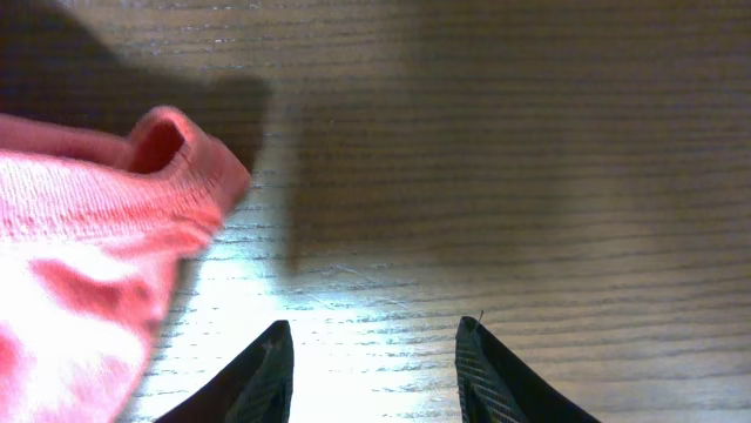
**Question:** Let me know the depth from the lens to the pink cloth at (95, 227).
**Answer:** 3.7 inches

